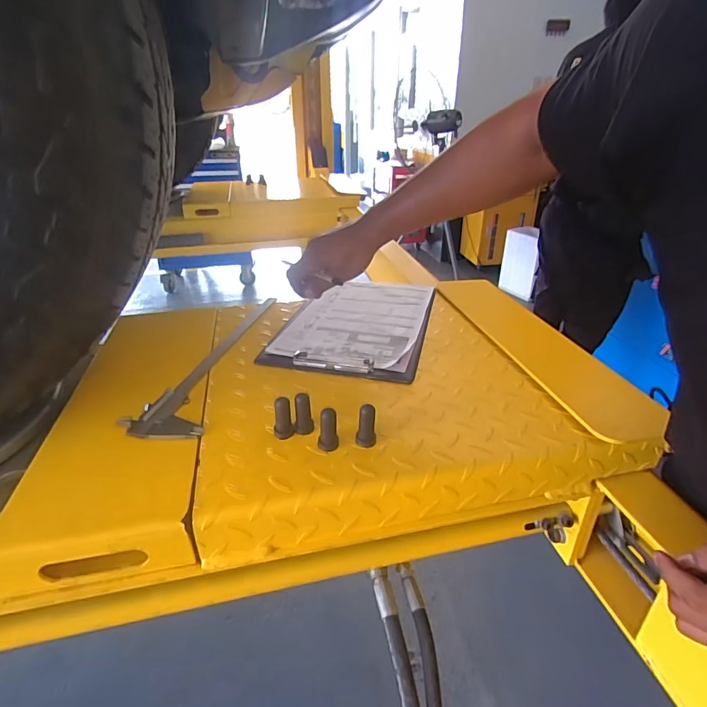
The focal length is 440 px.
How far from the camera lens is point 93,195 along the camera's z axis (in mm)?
364

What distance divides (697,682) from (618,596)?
102mm

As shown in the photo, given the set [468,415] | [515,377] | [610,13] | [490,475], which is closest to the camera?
[490,475]

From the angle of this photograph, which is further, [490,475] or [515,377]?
[515,377]

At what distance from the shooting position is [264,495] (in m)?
0.430

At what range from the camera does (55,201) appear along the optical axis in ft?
1.147

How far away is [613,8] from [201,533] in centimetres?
175.8

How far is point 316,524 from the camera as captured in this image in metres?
0.446

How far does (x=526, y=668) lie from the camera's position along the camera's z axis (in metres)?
1.133

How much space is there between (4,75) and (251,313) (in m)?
0.528

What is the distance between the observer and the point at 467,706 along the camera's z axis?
1078mm

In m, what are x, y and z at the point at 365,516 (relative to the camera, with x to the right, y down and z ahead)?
(0.012, 0.164, 0.455)

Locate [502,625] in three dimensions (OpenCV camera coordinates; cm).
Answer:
(39.1, 71.4, 120.4)

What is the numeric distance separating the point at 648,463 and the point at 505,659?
0.902m

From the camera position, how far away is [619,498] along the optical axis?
1.603 ft

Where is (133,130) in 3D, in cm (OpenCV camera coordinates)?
(-18.3, -18.7, 35.9)

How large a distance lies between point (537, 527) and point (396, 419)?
21.0 centimetres

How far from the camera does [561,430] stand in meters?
0.504

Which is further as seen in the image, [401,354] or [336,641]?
[336,641]

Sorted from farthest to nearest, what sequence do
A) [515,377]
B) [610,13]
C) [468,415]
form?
[610,13] > [515,377] > [468,415]

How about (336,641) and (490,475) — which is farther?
(336,641)

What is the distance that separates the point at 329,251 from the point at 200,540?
0.375m

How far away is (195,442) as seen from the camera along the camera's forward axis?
1.652 feet
